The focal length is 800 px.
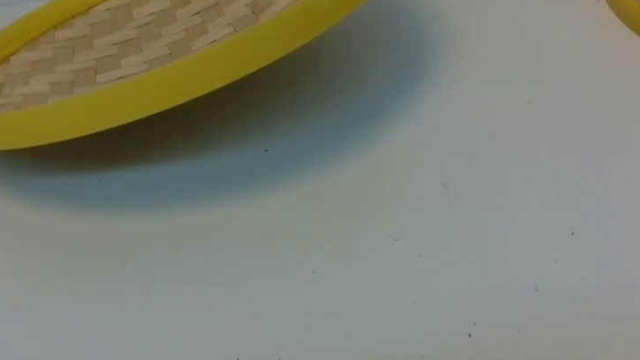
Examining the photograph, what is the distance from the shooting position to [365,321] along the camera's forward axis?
306 millimetres

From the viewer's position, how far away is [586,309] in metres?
0.305

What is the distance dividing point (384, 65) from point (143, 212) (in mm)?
168

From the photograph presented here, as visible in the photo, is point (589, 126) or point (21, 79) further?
point (21, 79)

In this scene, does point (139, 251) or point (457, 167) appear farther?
point (457, 167)

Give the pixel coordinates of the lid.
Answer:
(167, 27)

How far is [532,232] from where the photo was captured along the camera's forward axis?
0.342 metres

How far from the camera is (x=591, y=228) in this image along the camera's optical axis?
0.341m

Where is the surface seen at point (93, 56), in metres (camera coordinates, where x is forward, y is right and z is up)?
(0.479, -0.135, 0.074)

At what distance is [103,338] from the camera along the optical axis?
1.003 feet

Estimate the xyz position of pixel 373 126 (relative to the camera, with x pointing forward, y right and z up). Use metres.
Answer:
(0.413, 0.027, 0.027)

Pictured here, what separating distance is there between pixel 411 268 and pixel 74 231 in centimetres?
15.3

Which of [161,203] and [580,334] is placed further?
[161,203]

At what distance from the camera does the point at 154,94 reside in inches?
12.93

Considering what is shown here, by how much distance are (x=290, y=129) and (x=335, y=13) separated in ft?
0.240

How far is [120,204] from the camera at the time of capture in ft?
1.225

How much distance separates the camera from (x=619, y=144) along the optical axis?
38.6cm

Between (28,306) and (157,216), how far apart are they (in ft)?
0.237
